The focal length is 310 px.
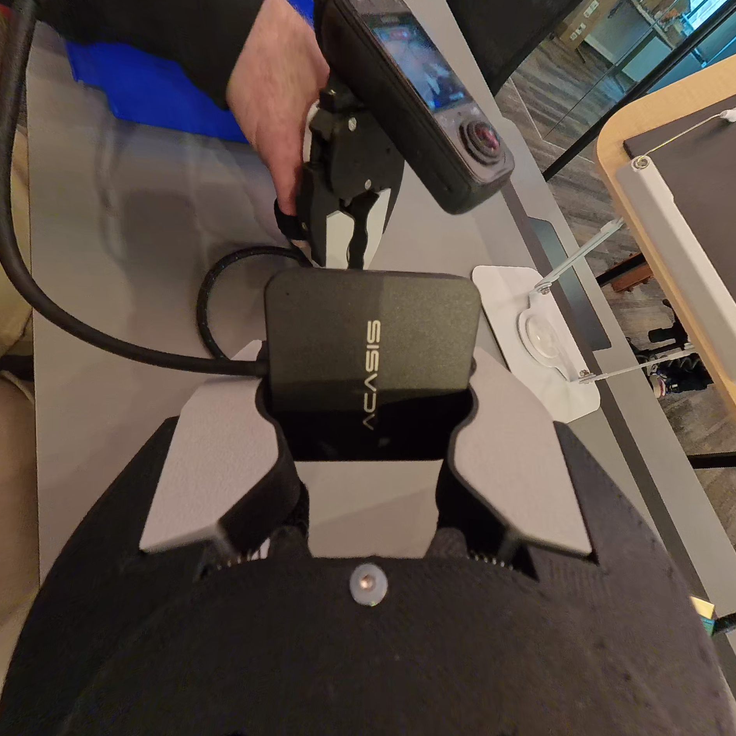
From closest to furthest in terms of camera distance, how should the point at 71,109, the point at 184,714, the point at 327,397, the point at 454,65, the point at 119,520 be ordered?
the point at 184,714 < the point at 119,520 < the point at 327,397 < the point at 71,109 < the point at 454,65

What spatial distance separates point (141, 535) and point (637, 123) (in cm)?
46.9

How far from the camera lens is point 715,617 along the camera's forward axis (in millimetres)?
392

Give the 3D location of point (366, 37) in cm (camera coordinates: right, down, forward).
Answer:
(-0.1, -14.6, 13.9)

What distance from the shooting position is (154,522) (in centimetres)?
6.0

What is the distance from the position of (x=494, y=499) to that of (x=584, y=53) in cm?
700.2

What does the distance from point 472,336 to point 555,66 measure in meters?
5.63

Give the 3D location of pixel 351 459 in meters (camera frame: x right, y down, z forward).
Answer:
(-0.006, 0.030, 0.103)

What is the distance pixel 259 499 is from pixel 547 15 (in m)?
1.36

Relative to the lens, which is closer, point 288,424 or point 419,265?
point 288,424

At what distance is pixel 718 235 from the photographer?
0.26 metres

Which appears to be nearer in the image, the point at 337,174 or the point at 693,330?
the point at 337,174

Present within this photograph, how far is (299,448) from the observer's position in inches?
3.96

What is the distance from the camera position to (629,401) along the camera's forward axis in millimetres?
486

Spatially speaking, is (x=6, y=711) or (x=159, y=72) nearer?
(x=6, y=711)

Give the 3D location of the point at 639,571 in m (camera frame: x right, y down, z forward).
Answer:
(0.048, 0.036, 0.055)

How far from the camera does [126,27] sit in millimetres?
172

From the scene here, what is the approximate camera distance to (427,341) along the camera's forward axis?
9.2 cm

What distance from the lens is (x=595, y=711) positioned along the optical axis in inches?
1.51

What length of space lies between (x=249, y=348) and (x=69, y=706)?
0.09 metres

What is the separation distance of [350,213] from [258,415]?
206 mm

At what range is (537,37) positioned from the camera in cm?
86.7

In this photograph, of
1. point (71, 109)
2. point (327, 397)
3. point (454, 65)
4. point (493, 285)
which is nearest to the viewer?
point (327, 397)
